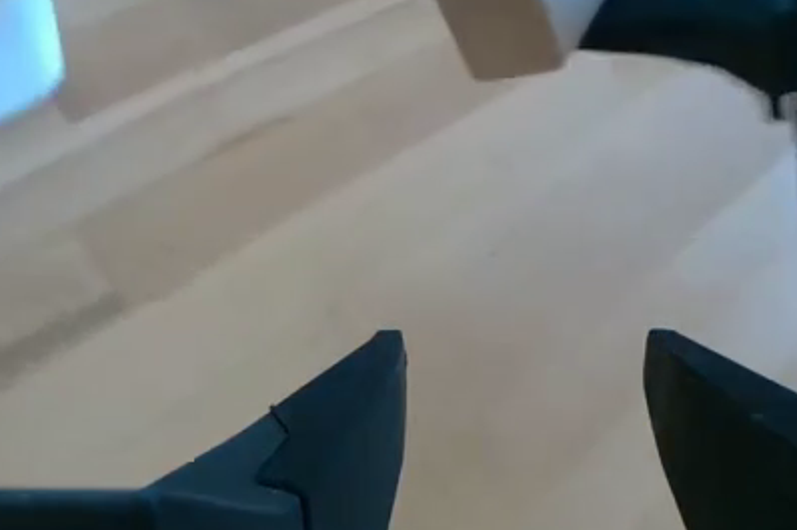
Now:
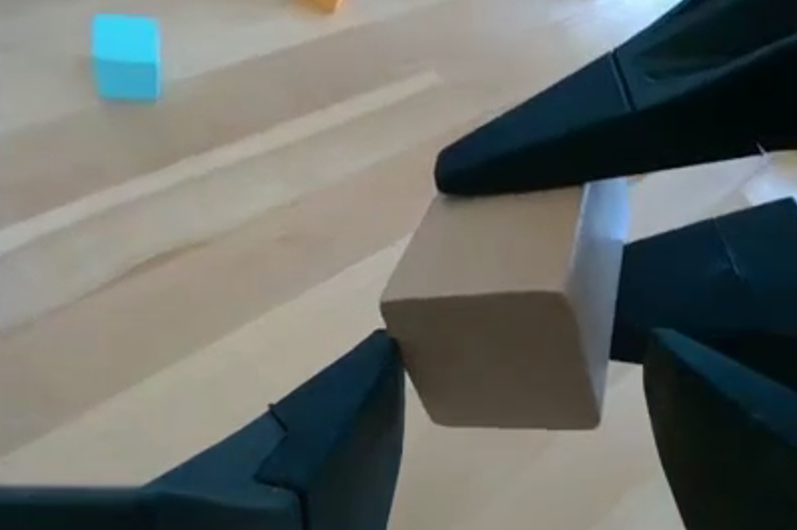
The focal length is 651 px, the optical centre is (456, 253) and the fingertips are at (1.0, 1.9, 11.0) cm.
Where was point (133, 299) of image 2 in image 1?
[239, 165]
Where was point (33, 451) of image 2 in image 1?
[173, 298]
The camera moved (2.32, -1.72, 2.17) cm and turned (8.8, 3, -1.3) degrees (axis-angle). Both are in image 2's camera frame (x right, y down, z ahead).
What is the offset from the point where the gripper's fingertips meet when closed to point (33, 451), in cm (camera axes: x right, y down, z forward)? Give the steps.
Match in image 1: (173, 298)
Lens distortion: small
Without the rotation = (173, 298) rotated by (-8.8, -3, 1.3) degrees = (122, 396)
Parallax in x = 122 - 33 = 89 px
Pixels from centre = 122 - 456 = -334 px
Depth = (focal length × move right - pixels from centre × move ahead) / parallax = (651 × 2.32 - (-334) × 2.17) / 89 = (1510.32 - (-724.78)) / 89 = 2235.1 / 89 = 25.1 cm
Right of the camera ≈ -16.5 cm
Down from the camera ≈ 7.8 cm
Offset = (right, down, depth) - fingertips = (-16.5, 7.8, 25.1) - (1.0, 1.9, 11.0) = (-17.5, 5.9, 14.1) cm
Between the fingers? no
